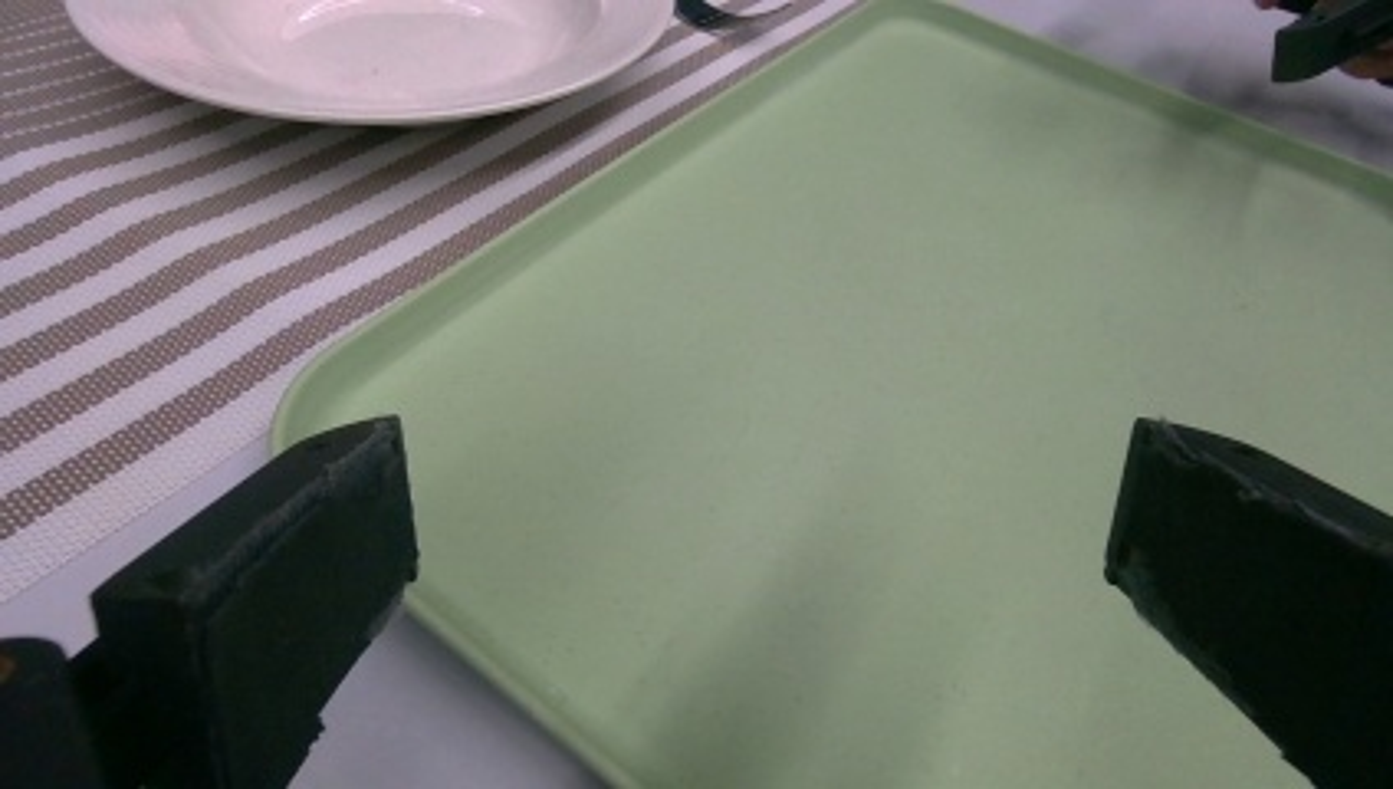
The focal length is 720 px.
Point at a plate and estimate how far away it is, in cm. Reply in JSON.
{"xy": [359, 50], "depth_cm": 28.5}
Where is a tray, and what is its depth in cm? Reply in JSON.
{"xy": [918, 330], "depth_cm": 23.0}
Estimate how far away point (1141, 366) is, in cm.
23.3
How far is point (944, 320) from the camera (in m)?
0.235
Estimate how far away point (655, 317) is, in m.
0.220
